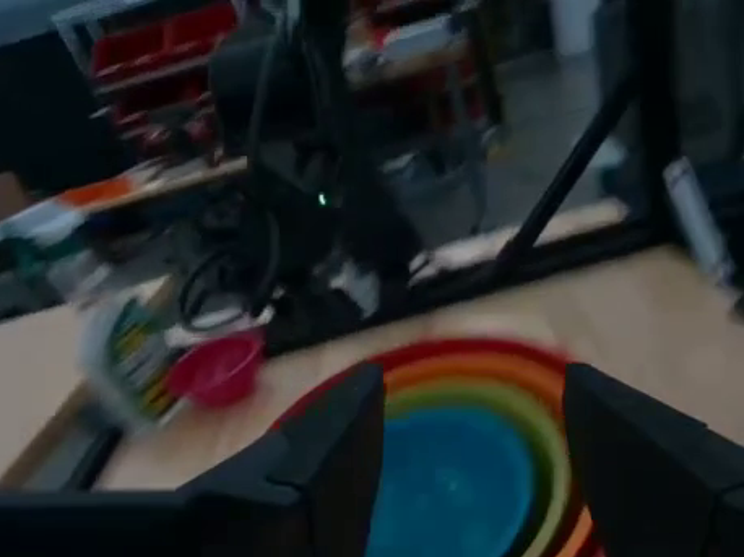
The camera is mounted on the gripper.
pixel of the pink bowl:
<216, 369>
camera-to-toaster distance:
no toaster in this image
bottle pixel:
<119, 348>
